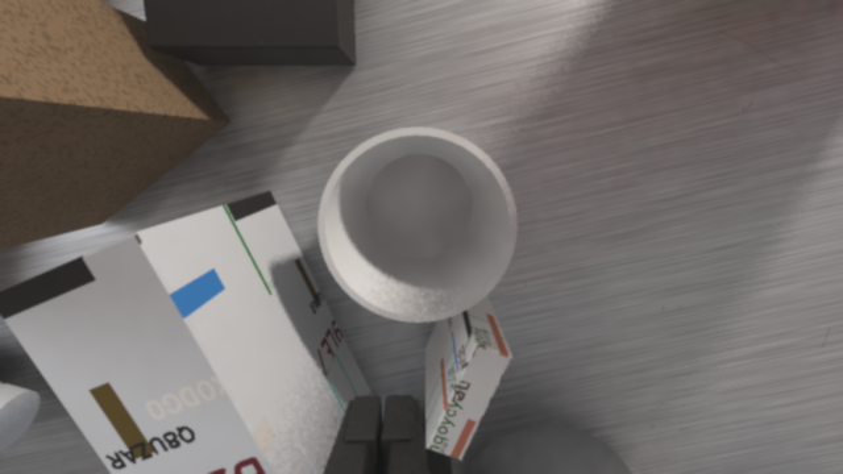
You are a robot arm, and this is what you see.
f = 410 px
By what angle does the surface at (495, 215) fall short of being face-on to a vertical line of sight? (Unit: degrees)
82
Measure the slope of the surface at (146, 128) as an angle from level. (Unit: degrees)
90
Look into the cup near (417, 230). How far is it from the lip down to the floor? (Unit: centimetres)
5.3
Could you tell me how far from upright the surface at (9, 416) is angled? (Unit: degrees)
0
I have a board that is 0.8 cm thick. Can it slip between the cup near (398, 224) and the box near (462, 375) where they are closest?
nope
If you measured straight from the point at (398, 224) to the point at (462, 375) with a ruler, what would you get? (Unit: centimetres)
8.5
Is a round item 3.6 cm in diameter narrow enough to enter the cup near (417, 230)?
yep
